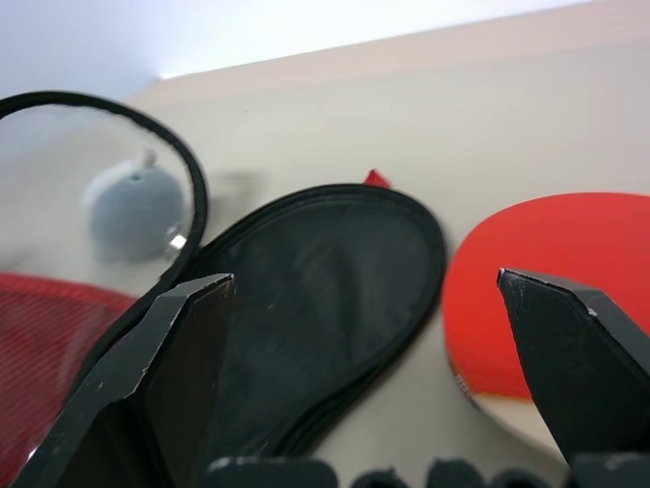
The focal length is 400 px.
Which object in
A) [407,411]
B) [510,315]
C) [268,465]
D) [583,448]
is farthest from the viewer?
[407,411]

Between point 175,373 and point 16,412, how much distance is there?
0.689ft

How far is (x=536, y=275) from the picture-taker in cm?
9.1

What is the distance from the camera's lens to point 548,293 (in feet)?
0.269

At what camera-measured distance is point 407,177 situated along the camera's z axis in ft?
0.994

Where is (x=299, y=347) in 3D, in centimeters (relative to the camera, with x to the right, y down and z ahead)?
(-1.1, 5.3, 20.7)

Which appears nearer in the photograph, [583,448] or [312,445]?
[583,448]

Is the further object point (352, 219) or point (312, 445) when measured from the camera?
point (352, 219)

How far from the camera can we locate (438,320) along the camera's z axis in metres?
0.203

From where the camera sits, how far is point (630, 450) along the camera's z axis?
0.062 m

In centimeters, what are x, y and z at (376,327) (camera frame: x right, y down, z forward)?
(2.9, 4.3, 20.4)

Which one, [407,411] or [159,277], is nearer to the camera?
[407,411]

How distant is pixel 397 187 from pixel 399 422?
0.176 metres

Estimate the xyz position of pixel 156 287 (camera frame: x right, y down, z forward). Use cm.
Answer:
(-10.4, 2.8, 25.6)

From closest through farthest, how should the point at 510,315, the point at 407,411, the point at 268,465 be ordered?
the point at 268,465
the point at 510,315
the point at 407,411

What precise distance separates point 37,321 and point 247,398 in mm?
139

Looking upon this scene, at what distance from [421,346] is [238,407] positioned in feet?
0.303

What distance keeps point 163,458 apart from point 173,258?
0.253 metres

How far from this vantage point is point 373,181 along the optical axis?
0.997 feet

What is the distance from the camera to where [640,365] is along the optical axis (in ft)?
0.198

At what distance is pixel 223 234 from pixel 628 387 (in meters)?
0.274

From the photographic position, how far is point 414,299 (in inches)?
8.32

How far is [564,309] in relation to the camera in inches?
3.03
